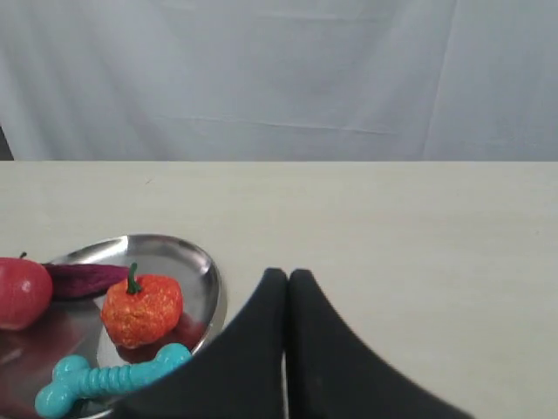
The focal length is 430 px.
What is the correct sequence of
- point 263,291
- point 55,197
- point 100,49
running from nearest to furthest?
point 263,291
point 55,197
point 100,49

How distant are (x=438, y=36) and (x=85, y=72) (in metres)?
0.797

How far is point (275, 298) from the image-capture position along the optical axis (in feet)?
0.317

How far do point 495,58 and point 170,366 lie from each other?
0.899 m

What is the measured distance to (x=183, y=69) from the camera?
1.031m

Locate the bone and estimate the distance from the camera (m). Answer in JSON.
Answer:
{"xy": [109, 380], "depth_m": 0.376}

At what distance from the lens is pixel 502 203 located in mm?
593

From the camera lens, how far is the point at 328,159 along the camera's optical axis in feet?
3.701

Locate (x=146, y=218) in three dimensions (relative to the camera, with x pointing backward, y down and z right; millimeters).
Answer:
(-651, 40, -198)

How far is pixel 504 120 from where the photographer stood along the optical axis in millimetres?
998

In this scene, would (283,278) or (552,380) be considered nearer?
(283,278)

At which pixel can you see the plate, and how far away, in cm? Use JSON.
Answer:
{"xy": [199, 263], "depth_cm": 52.9}

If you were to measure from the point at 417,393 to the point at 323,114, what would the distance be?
103.2 centimetres

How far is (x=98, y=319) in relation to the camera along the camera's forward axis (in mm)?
484

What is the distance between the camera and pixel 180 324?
0.462m

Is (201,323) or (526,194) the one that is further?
(526,194)

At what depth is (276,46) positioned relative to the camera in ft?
3.250

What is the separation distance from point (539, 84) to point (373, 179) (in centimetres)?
53.1

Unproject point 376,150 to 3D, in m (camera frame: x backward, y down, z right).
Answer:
(-1.095, -0.106, 0.250)
